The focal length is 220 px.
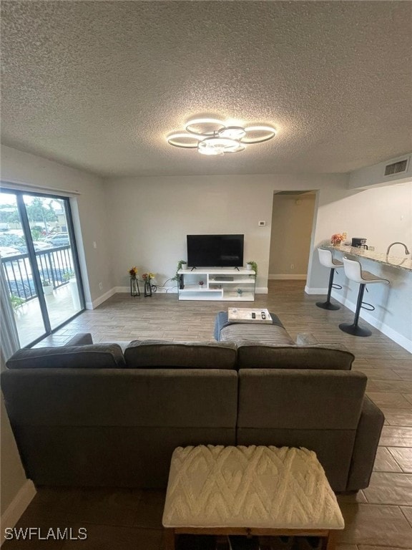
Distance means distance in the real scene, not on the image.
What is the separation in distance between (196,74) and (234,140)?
0.85m

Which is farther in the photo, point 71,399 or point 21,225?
point 21,225

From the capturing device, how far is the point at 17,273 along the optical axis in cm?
308

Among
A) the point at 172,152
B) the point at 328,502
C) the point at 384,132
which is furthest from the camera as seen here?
the point at 172,152

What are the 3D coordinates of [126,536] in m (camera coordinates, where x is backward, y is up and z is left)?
(-1.18, -1.39, 0.42)

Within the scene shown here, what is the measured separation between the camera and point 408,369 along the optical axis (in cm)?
249

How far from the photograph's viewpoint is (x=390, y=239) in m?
4.56

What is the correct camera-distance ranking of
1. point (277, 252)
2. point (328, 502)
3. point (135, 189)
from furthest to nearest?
1. point (277, 252)
2. point (135, 189)
3. point (328, 502)

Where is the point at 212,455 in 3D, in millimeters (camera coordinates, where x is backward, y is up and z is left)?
(-1140, -926, -35)

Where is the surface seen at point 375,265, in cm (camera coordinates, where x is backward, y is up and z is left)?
(-348, 15, -265)

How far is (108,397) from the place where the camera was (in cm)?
122

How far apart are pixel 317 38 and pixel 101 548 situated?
8.71 ft

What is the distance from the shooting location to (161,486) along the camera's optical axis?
1347 millimetres

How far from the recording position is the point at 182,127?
6.52ft

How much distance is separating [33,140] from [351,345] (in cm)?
445

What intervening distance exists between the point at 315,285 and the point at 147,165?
4.06 metres

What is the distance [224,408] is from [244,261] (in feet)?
12.4

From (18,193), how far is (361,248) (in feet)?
17.7

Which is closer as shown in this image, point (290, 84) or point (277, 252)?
point (290, 84)

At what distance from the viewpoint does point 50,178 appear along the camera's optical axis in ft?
10.2

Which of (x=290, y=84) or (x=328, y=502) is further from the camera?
(x=290, y=84)

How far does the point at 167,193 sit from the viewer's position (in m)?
4.59

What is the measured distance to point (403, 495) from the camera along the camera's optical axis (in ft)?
4.47
